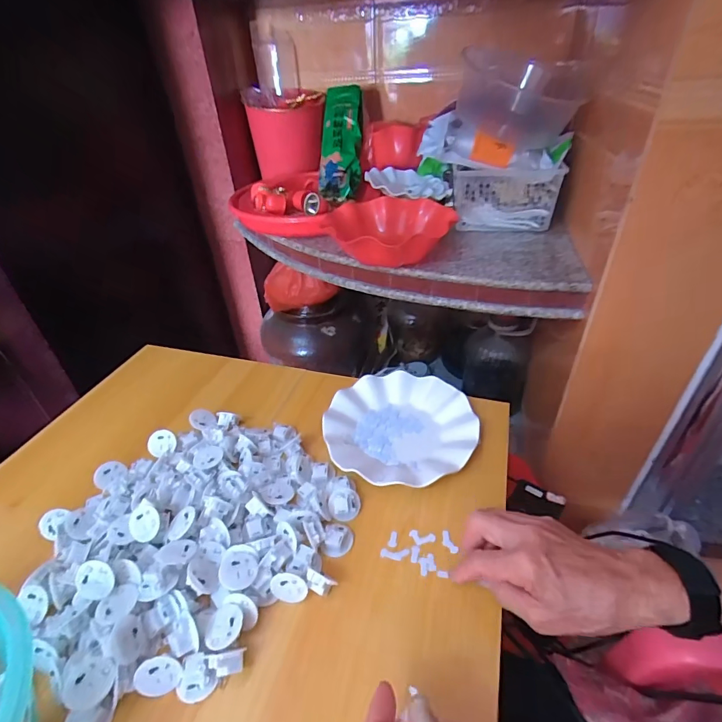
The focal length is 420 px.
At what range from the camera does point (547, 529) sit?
34.0cm

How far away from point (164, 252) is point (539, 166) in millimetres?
1161

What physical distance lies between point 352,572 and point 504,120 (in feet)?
2.841

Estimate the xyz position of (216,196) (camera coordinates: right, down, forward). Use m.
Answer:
(-0.373, -0.426, 1.086)

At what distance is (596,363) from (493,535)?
1.547ft

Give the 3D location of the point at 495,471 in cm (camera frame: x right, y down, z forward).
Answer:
(14.8, 12.2, 46.3)

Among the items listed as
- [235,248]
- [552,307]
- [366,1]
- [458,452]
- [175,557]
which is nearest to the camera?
[175,557]

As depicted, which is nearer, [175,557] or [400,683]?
[400,683]

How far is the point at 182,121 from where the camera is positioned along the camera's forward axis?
0.984m

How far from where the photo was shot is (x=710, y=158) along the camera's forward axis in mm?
472

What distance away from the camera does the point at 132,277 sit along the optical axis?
1428mm

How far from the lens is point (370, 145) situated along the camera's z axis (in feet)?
3.210

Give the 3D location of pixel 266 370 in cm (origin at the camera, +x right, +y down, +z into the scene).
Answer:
(-14.5, 1.5, 64.8)

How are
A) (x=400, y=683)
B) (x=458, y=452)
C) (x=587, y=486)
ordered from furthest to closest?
(x=587, y=486), (x=458, y=452), (x=400, y=683)

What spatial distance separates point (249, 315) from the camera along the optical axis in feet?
4.274

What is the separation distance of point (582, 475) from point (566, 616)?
1.987 feet

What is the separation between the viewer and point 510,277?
2.183ft

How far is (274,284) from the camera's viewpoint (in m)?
1.075

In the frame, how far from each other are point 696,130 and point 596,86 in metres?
0.317

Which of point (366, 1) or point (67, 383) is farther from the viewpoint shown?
point (366, 1)

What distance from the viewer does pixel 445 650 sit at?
0.340 m

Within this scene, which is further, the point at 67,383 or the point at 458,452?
the point at 67,383

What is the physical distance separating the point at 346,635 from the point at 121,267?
141.8 cm
